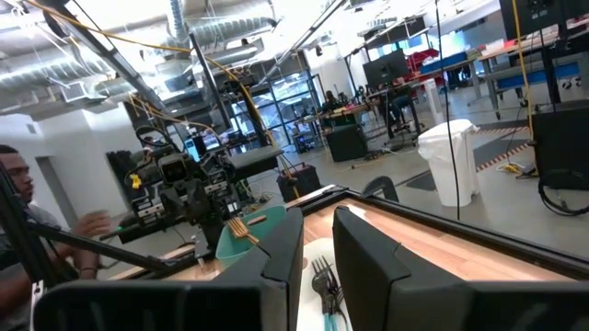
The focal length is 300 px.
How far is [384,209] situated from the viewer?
2.175ft

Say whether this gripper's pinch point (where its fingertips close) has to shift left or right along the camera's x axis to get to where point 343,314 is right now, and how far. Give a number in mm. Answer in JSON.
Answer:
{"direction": "right", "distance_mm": 52}

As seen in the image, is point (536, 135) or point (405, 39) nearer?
point (536, 135)

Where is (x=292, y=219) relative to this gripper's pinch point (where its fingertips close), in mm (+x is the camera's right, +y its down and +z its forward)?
(-11, -2, -15)

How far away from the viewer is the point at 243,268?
63 mm

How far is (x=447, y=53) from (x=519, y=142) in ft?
8.092

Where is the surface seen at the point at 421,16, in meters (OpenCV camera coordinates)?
(2.253, -2.657, 5.174)

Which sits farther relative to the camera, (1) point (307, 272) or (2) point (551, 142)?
(2) point (551, 142)

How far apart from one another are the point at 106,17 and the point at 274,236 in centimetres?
441.1

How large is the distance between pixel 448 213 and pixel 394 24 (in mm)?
4174

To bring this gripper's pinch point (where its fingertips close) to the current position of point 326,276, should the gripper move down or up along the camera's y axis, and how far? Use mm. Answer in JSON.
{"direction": "down", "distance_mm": 125}

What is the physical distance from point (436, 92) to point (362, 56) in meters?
1.496

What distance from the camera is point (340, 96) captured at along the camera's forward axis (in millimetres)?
5470

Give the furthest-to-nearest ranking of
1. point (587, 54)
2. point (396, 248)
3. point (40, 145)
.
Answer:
point (40, 145)
point (587, 54)
point (396, 248)

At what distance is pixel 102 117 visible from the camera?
16.824 feet

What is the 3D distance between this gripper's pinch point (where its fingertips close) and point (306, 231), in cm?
60.2

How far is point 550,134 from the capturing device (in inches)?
77.86

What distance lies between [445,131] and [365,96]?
293.6 cm

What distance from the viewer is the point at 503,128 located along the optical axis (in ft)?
13.205

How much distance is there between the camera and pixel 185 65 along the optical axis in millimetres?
5189

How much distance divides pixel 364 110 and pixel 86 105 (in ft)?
15.521

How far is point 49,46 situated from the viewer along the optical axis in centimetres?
372.5

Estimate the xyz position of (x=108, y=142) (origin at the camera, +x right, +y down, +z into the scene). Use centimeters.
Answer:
(-321.4, -43.3, 514.5)

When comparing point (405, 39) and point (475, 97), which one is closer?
point (475, 97)

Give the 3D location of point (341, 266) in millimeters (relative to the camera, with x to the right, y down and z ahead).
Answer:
(15, 30, 92)

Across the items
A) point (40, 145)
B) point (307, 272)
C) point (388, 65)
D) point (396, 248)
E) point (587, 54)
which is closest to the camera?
point (396, 248)

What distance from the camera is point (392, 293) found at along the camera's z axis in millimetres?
59
